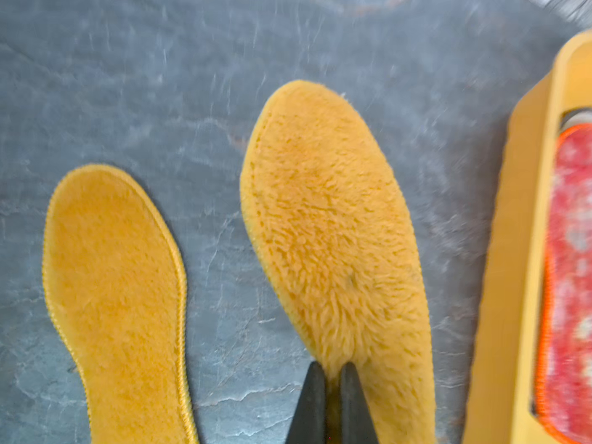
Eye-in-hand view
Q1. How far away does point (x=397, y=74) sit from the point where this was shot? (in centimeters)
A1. 23.3

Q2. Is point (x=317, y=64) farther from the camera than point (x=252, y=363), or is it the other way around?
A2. point (x=317, y=64)

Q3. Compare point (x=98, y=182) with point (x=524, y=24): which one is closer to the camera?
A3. point (x=98, y=182)

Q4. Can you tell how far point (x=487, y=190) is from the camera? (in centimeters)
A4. 21.8

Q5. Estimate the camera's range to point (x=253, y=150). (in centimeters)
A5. 11.2

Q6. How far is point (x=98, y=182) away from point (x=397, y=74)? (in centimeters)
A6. 23.9

